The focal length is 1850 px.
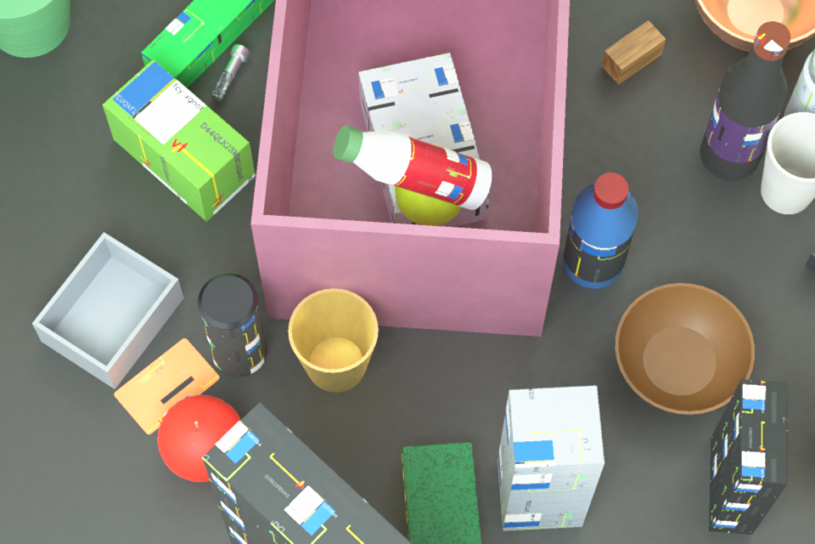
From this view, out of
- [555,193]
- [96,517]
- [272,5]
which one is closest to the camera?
[555,193]

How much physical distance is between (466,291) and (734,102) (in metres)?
0.302

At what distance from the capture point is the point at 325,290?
5.485ft

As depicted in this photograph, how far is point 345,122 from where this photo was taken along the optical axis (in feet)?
6.018

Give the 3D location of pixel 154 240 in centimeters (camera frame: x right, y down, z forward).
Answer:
(-24.5, -3.1, 178.8)

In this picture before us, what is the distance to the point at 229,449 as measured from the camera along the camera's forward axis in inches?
55.08

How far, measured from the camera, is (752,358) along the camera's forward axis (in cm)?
170.2

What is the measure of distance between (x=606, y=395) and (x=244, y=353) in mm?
342

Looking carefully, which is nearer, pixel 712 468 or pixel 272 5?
pixel 712 468

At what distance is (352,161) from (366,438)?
0.908ft

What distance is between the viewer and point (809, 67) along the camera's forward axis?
5.667 ft

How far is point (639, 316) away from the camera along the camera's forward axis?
5.692ft

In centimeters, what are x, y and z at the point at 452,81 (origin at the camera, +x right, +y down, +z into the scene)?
(4.3, -18.4, 178.2)

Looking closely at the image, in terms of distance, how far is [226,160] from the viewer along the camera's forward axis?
1737 mm

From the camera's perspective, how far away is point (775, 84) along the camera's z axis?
1.664 m

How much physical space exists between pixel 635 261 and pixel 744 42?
0.795 feet

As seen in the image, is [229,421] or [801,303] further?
[801,303]

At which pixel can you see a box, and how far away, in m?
(180, 139), 1.745 m
